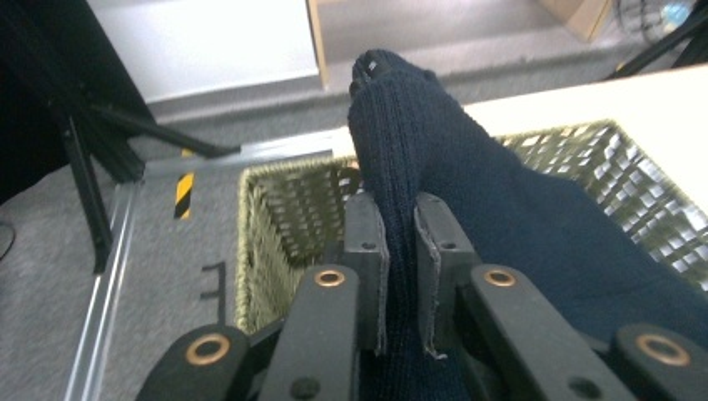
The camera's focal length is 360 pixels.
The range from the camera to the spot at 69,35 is 90.0 centimetres.
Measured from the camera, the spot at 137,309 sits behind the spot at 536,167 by 67.4 centimetres.
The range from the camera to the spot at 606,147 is 25.4 centimetres.
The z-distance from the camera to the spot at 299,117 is 137.0 centimetres.
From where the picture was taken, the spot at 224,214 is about 111.3 centimetres away.
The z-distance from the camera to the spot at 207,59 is 128.1 centimetres.
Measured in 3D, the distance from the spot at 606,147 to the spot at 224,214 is 103.8 centimetres.
